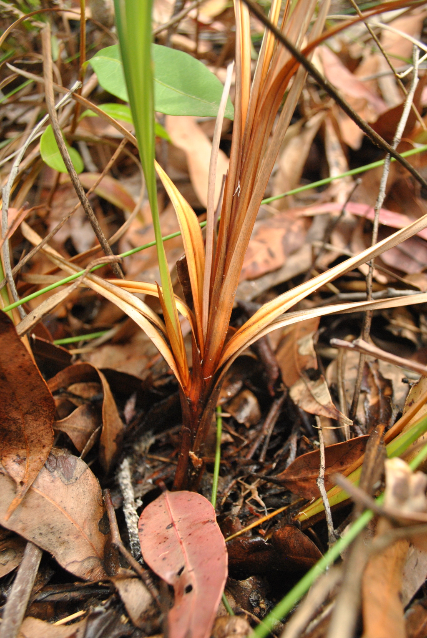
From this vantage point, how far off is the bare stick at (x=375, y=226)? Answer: About 21.4 cm.
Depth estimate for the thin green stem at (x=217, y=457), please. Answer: About 20.9 cm.
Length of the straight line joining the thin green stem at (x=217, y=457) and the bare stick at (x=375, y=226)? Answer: About 13.1 cm.
